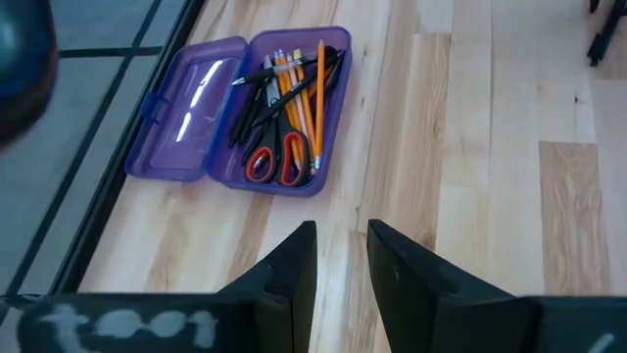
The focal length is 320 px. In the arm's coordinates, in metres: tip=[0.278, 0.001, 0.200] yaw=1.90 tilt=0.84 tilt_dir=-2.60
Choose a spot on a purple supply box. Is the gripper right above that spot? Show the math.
Purple supply box: pixel (181, 151)
Spot straight below the gripper: (379, 301)
Offset right in the picture ≈ -0.241 m
Offset up in the picture ≈ 0.190 m
Picture right, in the arm's axes = (cos(yaw), sin(yaw)) = (cos(1.90), sin(1.90)) = (-0.323, 0.946)
Picture up, in the arm's axes = (-sin(yaw), cos(yaw)) = (-0.946, -0.323)
Move = offset right × picture right + offset up × picture up = -0.241 × (-0.323, 0.946) + 0.190 × (-0.946, -0.323) = (-0.102, -0.289) m
Goal = tip + move = (0.278, 0.001) + (-0.102, -0.289) = (0.176, -0.288) m
Distance to move = √((-0.102)² + (-0.289)²) = 0.306 m
Lined up (within 0.02 m)? 0.306 ≥ 0.02, so no
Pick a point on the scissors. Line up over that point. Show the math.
Scissors: pixel (270, 158)
Spot straight below the gripper: (379, 301)
Offset right in the picture ≈ -0.109 m
Offset up in the picture ≈ 0.155 m
Picture right, in the arm's axes = (cos(yaw), sin(yaw)) = (cos(1.90), sin(1.90)) = (-0.323, 0.946)
Picture up, in the arm's axes = (-sin(yaw), cos(yaw)) = (-0.946, -0.323)
Move = offset right × picture right + offset up × picture up = -0.109 × (-0.323, 0.946) + 0.155 × (-0.946, -0.323) = (-0.111, -0.153) m
Goal = tip + move = (0.278, 0.001) + (-0.111, -0.153) = (0.167, -0.152) m
Distance to move = √((-0.111)² + (-0.153)²) = 0.189 m
Lined up before the move (within 0.02 m)? 0.189 ≥ 0.02, so no
